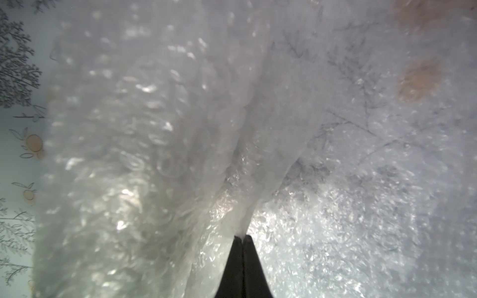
Estimate how far the bubble wrap sheet located at (282, 121) sits to the left or right of the gripper tips. Use centimeters. Count left as positive.
-2.5
how far do I still have to push forward to be even with the bubble wrap sheet located at (282, 121)
Use centimeters.
3.9
How big a vertical shift, in the end effector's frame, aims the gripper at the bubble wrap sheet located at (282, 121)? Use centimeters. Use signs: + is up.
+5.6
